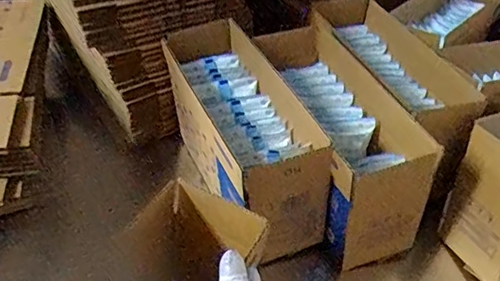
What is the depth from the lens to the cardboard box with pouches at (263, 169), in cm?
56.8
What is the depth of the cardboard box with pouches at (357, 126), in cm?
59.0
